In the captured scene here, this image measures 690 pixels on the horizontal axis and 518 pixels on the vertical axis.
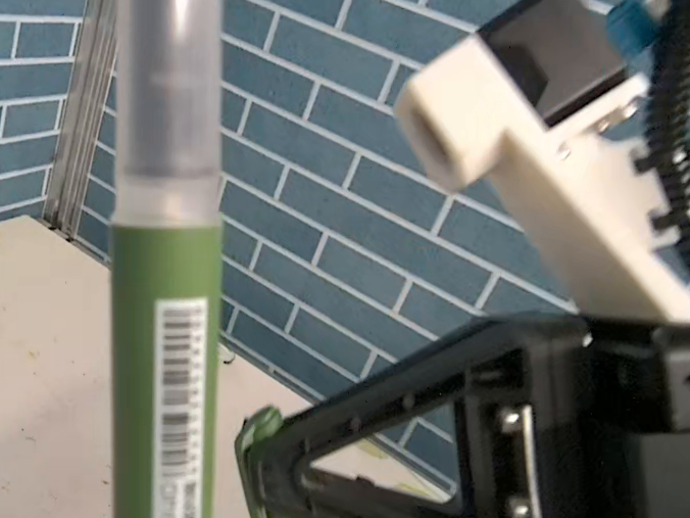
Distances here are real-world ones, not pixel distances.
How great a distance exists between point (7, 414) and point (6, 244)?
0.256 metres

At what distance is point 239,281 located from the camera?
765 mm

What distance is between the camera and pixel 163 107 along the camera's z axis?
0.211ft

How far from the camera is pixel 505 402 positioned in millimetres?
176

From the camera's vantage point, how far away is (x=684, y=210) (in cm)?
17.7

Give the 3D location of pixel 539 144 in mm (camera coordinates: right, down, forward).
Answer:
(40, -23, 172)

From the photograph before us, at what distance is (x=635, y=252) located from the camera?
176 millimetres

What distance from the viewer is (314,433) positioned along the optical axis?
0.621 ft

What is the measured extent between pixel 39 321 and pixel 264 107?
0.303 metres

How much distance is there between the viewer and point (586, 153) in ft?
0.574

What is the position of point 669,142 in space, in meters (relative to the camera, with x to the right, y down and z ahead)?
(0.064, -0.022, 0.171)

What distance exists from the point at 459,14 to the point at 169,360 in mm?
613

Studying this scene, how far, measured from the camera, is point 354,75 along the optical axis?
0.675m

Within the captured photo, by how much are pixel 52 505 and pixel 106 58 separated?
1.594 ft

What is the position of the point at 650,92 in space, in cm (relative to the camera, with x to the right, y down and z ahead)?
(5.9, -3.1, 16.7)

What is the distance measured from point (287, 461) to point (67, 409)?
395 mm

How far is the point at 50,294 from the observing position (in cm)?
63.7

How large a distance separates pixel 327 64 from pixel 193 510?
0.640 m
